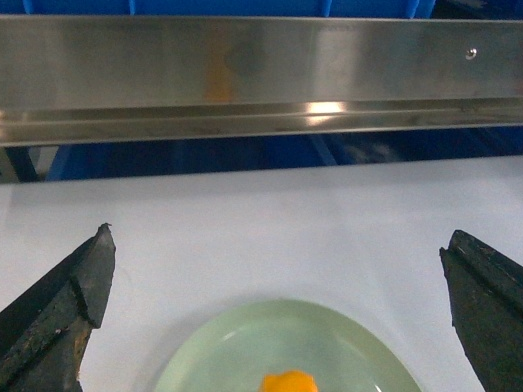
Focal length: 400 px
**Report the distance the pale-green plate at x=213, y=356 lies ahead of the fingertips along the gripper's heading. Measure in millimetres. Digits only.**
96

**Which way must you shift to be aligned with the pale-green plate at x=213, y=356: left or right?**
left

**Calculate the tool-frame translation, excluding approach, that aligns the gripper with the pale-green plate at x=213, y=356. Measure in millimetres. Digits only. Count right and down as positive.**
(-26, 189)

